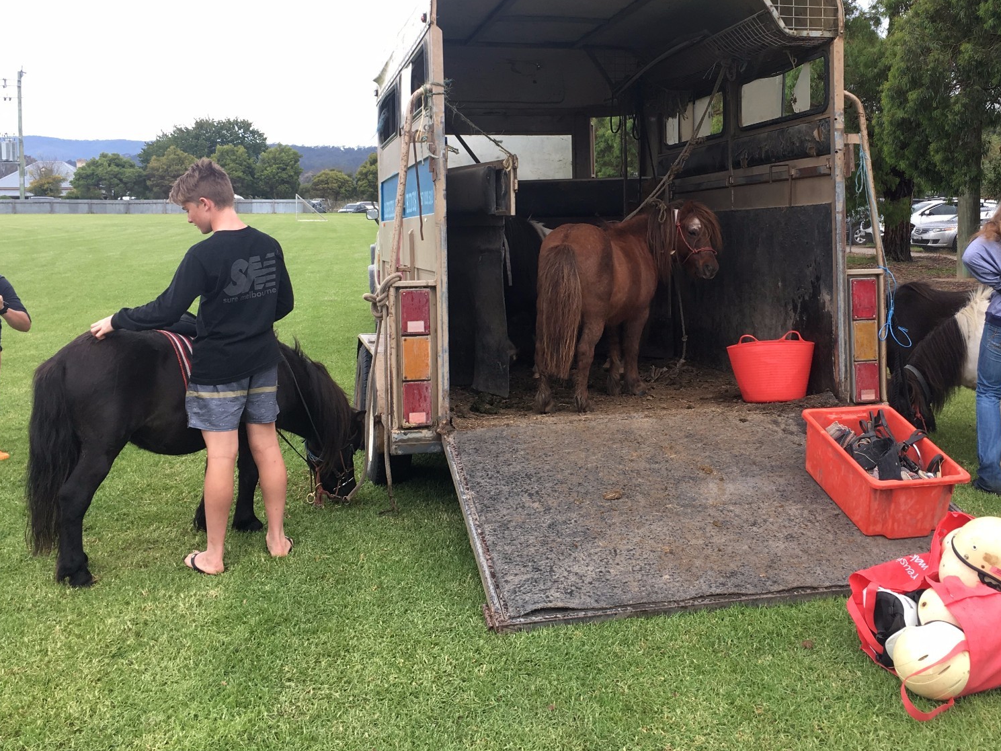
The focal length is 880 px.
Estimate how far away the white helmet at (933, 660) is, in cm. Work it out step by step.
Edges: (892, 659), (970, 659)
Real size ≈ 23.2 cm
Apparent size = 970 - 892 = 78 px
Depth = focal length · real size / apparent size = 880 · 23.2 / 78 = 261.7 cm
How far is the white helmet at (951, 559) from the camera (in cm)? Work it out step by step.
Edges: (948, 533), (976, 585)
Real size ≈ 19.4 cm
Apparent size = √((976 - 948)² + (585 - 533)²) = 59 px
Depth = focal length · real size / apparent size = 880 · 19.4 / 59 = 289.4 cm
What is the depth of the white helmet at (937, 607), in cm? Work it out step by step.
Edges: (919, 624), (959, 624)
Real size ≈ 12.5 cm
Apparent size = 959 - 919 = 40 px
Depth = focal length · real size / apparent size = 880 · 12.5 / 40 = 275.0 cm
